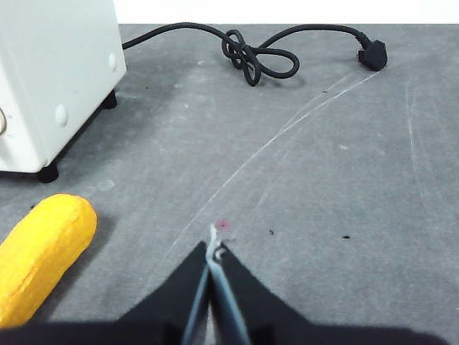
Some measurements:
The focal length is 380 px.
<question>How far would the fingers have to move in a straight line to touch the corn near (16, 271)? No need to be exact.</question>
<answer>About 143 mm.</answer>
